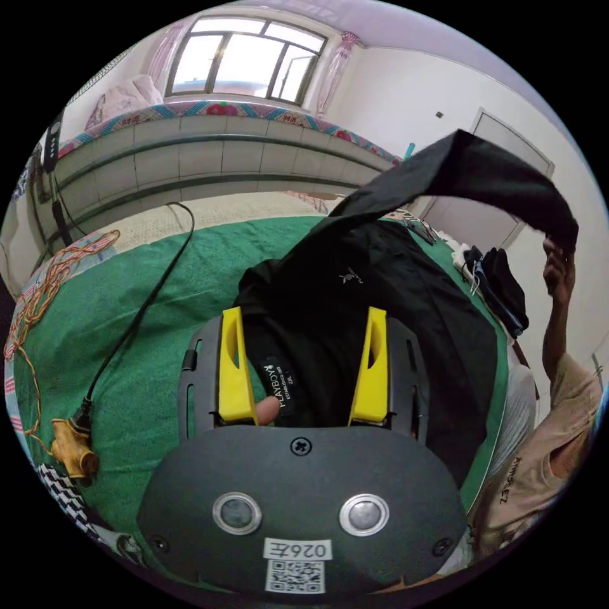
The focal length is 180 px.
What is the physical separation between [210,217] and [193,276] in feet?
0.77

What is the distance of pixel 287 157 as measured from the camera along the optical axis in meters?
0.88

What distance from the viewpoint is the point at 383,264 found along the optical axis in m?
0.42

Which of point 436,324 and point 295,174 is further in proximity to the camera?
point 295,174

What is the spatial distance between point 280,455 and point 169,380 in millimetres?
210

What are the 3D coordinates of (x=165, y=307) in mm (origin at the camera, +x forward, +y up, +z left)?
(215, 4, 210)

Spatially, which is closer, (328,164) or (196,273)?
(196,273)

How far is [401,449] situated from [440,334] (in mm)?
402

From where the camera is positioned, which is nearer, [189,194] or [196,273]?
[196,273]

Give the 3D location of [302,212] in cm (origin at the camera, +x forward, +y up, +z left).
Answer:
(50.6, 30.6, 1.3)

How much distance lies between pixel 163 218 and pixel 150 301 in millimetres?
293

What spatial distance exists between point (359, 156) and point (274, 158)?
753 mm

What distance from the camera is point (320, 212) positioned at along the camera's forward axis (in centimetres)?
54.8

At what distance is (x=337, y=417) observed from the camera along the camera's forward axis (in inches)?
7.19

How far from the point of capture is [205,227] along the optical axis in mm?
349

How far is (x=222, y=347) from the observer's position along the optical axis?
0.09m

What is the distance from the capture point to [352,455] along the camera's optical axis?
0.141 ft

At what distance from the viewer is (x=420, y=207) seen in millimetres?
2012

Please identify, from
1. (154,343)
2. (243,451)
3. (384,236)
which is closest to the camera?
(243,451)

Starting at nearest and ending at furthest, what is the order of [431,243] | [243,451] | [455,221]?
[243,451] < [431,243] < [455,221]

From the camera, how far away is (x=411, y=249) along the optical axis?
0.53 metres

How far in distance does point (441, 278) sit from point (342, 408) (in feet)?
1.82

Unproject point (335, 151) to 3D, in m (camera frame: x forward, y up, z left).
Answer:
(0.981, 1.158, -0.206)
